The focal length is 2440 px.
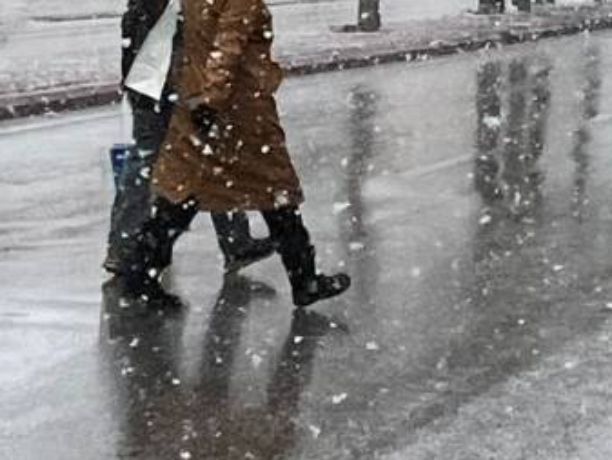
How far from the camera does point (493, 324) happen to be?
959 centimetres

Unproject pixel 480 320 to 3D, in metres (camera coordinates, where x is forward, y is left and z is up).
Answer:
(9.69, -0.69, -0.36)

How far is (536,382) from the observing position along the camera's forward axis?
841 cm

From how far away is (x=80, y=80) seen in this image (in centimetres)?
2208

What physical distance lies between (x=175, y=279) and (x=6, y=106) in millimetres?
9007

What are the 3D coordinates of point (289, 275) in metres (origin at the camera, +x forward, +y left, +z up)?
(9.97, 0.07, -0.18)

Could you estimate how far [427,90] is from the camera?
23.1m

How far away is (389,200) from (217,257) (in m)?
2.32

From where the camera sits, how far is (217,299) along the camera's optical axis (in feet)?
34.1

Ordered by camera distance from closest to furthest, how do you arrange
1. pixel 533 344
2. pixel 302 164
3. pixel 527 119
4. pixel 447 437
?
pixel 447 437 < pixel 533 344 < pixel 302 164 < pixel 527 119

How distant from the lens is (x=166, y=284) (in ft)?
35.4

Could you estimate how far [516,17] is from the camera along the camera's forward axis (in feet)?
122

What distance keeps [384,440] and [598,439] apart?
663mm

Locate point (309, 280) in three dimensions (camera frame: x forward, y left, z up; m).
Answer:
(9.96, -0.02, -0.21)

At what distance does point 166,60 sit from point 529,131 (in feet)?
26.2

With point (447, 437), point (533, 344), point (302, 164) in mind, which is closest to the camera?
point (447, 437)

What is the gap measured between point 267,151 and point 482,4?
28725 millimetres

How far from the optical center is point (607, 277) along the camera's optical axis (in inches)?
426

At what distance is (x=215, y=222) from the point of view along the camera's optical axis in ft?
35.7

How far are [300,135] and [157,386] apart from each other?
9.72m

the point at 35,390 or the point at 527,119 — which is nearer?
the point at 35,390

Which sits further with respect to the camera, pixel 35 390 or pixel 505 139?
pixel 505 139

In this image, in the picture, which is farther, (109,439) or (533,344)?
(533,344)
